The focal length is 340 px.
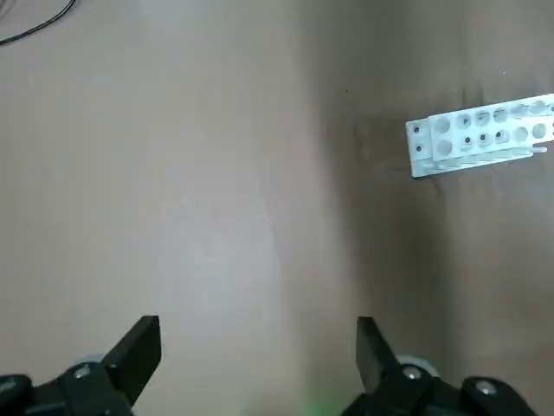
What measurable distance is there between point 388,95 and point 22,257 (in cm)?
73.9

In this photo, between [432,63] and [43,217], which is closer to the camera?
[432,63]

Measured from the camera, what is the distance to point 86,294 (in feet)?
2.112

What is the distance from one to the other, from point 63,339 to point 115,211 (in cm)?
28.5

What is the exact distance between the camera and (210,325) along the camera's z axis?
0.658m

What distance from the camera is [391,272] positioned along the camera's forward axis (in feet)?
2.104

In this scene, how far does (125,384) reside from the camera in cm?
11.4

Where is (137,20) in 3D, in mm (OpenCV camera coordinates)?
(-239, -325, 563)

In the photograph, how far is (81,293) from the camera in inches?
25.33

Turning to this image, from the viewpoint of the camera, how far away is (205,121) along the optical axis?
1.941ft

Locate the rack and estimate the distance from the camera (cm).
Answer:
(481, 135), 50.7 cm

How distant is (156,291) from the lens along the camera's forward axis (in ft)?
2.114

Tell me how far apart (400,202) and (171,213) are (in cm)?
42.2

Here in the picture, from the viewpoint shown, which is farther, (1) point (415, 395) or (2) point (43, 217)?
(2) point (43, 217)

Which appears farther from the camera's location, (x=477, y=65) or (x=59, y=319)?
(x=59, y=319)

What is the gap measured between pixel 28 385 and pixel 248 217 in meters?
0.530

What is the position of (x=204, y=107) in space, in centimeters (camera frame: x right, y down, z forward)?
(-12.9, -18.5, 58.7)

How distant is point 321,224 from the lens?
2.051 ft
